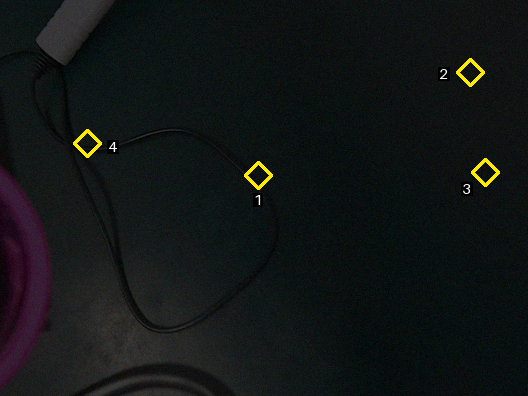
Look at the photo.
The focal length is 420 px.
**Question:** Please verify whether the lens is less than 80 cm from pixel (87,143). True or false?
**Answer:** True

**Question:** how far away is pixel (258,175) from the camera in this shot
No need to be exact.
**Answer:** Around 37 cm

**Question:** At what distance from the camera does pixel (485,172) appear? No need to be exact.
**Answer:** Around 33 cm

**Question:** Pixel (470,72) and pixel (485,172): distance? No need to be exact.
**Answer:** Around 8 cm

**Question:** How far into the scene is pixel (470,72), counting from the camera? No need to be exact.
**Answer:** Around 36 cm

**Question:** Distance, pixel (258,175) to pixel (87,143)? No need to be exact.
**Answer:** Around 18 cm

